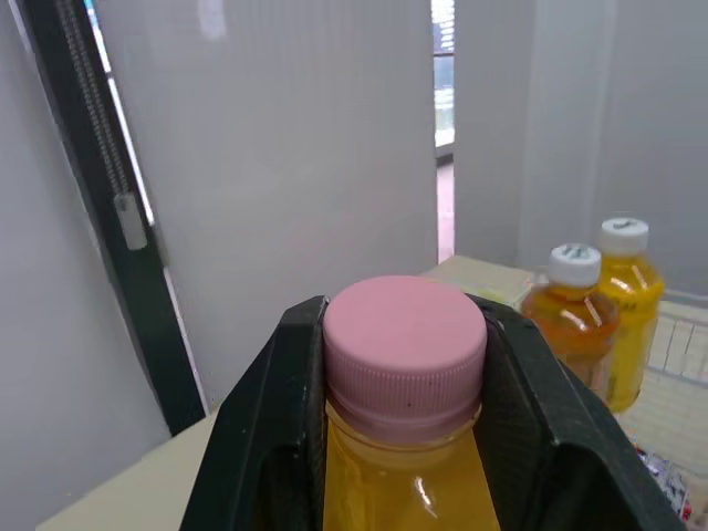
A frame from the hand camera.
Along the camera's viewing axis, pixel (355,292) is 3.6 inches out.
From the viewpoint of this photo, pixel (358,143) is 34.1 inches away.
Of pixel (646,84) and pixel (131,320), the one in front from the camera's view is pixel (131,320).
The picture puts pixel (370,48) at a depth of 32.5 inches.
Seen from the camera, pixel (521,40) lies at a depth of 34.7 inches.
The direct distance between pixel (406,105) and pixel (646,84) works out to 18.4 inches.
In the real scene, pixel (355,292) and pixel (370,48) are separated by 33.3 inches, point to point.
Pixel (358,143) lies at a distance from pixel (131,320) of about 20.4 inches.
